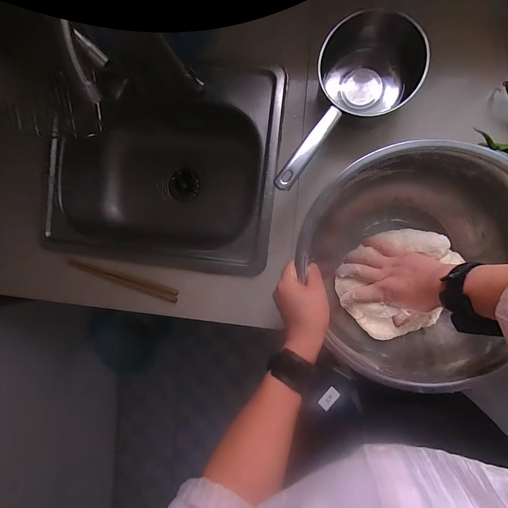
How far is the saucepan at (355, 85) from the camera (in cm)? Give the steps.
Endpoints: (274, 181), (429, 66)
True span ≈ 29.8 cm
Apparent span = √((429 − 274)² + (181 − 66)²) = 193 px
Focal length ≈ 280 px
Depth = focal length × true span / apparent span = 280 × 29.8 / 193 = 43.2 cm
